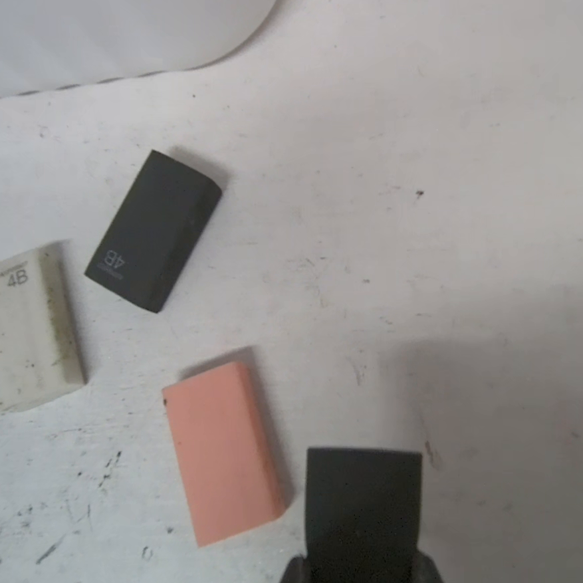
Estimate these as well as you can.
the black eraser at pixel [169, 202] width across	26 mm.
